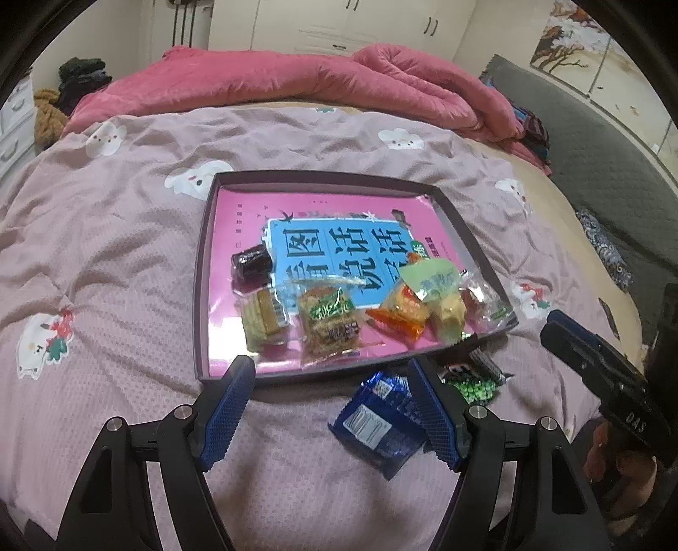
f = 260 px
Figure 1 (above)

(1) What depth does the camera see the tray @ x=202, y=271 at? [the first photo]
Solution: I'd estimate 196 mm.
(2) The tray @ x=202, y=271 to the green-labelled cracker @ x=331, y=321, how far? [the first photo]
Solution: It comes to 113 mm.
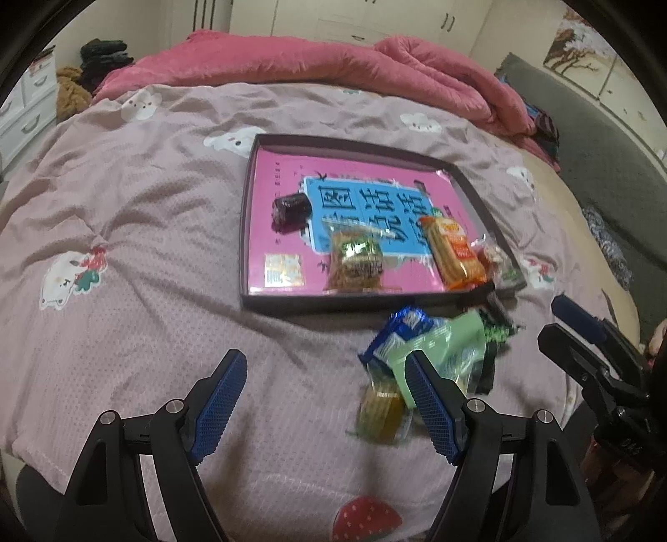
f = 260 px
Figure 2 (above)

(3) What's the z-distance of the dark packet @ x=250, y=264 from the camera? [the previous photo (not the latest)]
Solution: It's about 206 mm away.
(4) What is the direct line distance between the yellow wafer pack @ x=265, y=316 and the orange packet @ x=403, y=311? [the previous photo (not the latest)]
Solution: Around 108 mm.
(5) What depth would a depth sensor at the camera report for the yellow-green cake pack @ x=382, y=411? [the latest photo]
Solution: 150 mm.
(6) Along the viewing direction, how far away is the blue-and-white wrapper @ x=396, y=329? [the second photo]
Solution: Depth: 185 mm.
